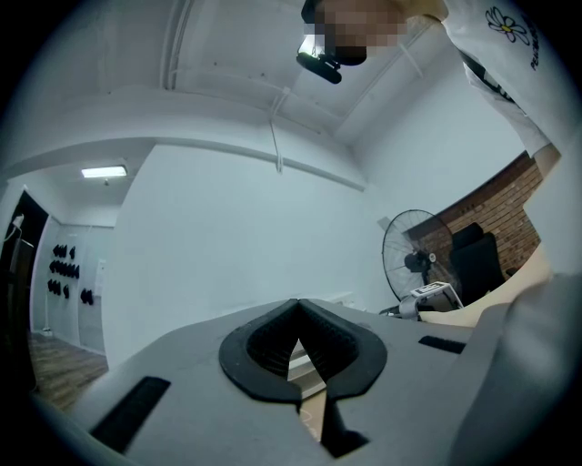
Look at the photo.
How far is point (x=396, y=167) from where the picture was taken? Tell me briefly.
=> About 1424 millimeters.
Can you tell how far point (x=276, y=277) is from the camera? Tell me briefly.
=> Roughly 719 millimeters.
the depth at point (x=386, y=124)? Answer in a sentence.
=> I'd estimate 1460 millimeters.
